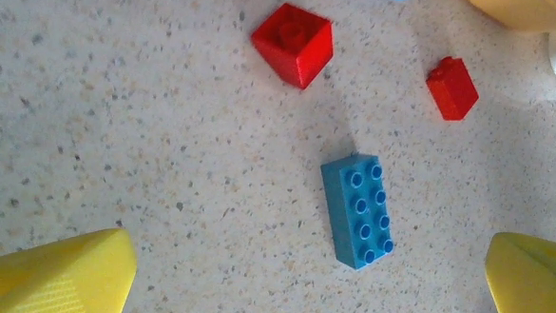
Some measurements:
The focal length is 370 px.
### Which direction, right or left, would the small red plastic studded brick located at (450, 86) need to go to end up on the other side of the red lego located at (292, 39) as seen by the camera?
left

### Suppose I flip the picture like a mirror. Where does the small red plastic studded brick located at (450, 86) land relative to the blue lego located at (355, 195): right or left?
left

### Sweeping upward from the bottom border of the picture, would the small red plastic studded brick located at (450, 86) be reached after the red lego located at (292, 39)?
no

